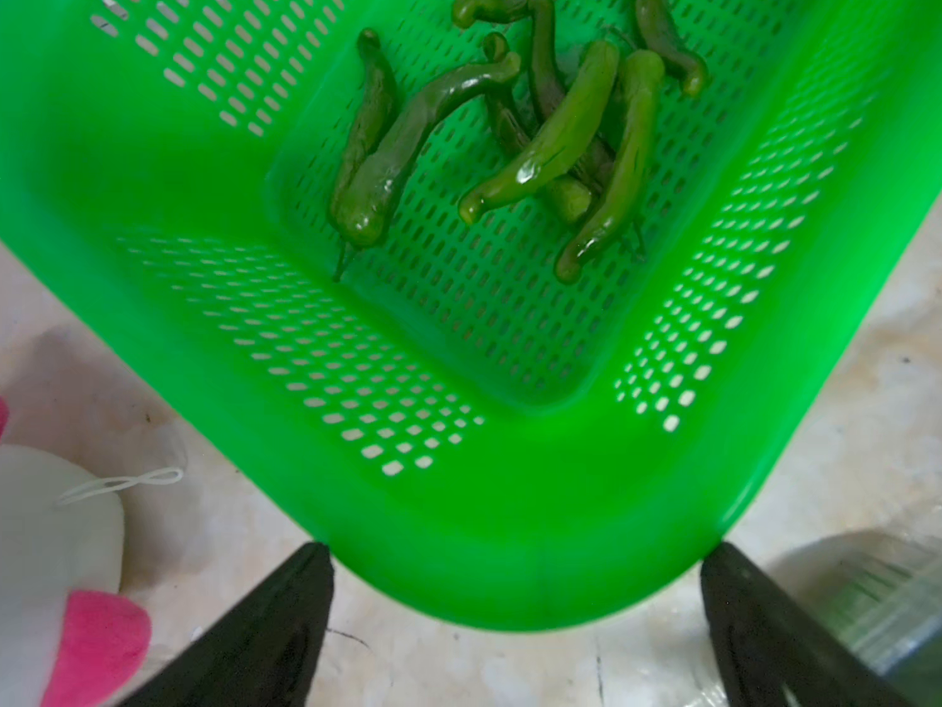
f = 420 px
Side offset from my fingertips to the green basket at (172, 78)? Taken left-right from the claw, the green basket at (172, 78) is located 13.9 centimetres to the left.
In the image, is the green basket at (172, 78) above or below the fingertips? The green basket at (172, 78) appears above the fingertips in the image.
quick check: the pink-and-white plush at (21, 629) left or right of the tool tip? Measured against the claw, the pink-and-white plush at (21, 629) lies left.
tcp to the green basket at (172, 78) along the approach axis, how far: In the pointing direction, the distance still to close between the jaws and the green basket at (172, 78) is 13.7 centimetres.
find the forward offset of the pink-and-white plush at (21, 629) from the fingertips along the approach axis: The gripper's remaining advance to be level with the pink-and-white plush at (21, 629) is 2.7 centimetres.
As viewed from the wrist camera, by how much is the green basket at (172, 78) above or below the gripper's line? Seen from the wrist camera, the green basket at (172, 78) sits off the gripper axis vertically, at 9.4 centimetres up.
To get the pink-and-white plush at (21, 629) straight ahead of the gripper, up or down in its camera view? Aiming the end effector at the pink-and-white plush at (21, 629) requires, in the camera image, a move down.
